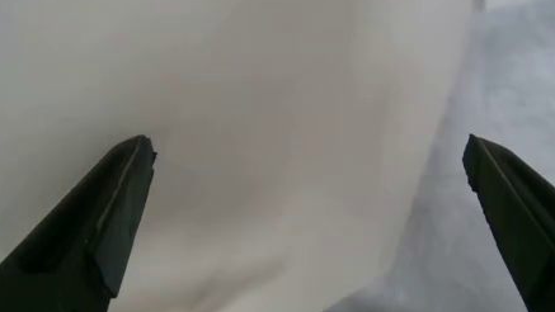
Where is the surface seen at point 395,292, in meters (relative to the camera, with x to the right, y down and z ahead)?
(0.207, 0.240, 0.718)

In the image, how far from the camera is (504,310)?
0.633m

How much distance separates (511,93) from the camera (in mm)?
657

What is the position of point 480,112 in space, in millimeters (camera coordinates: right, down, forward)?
(336, -72, 678)

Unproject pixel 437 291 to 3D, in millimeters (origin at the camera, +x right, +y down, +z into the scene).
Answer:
(268, 227, 684)

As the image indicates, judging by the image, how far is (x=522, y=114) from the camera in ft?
2.118

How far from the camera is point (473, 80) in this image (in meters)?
0.689

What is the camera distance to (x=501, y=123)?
660mm

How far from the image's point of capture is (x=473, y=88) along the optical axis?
27.06 inches

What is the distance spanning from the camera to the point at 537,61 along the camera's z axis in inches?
25.25

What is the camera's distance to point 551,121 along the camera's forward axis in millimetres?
625

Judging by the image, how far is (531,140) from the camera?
636 millimetres
